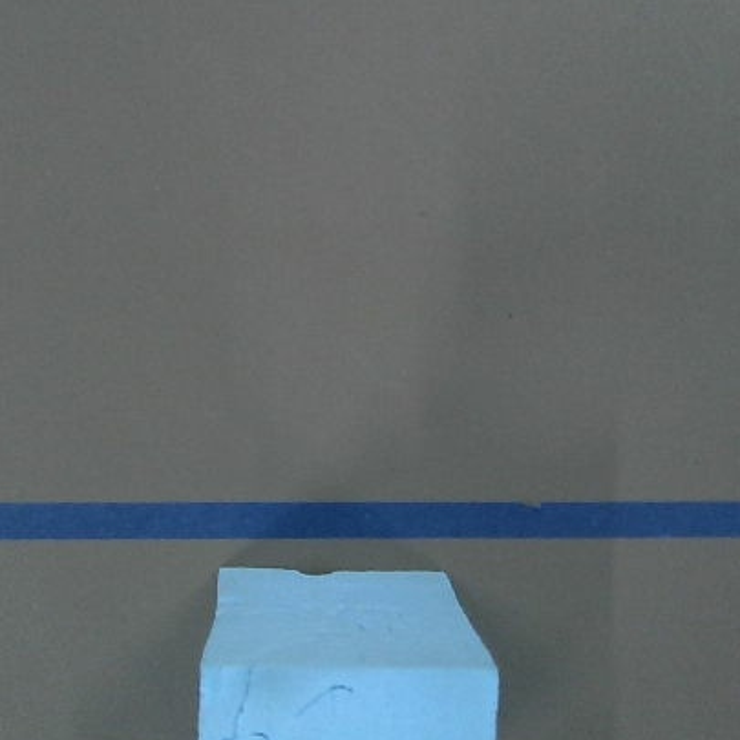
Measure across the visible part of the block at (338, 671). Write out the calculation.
Real size ≈ 5.9 cm
Endpoints: (201, 671), (496, 671)
Size in the image = 496 - 201 = 295 px
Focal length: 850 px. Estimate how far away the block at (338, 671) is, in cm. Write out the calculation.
Depth = focal length · real size / size in the image = 850 · 5.9 / 295 = 17.0 cm
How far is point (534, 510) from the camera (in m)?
0.228
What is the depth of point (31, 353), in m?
0.222
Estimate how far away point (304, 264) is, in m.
0.222
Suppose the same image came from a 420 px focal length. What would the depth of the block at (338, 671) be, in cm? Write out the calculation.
Depth = focal length · real size / size in the image = 420 · 5.9 / 295 = 8.4 cm
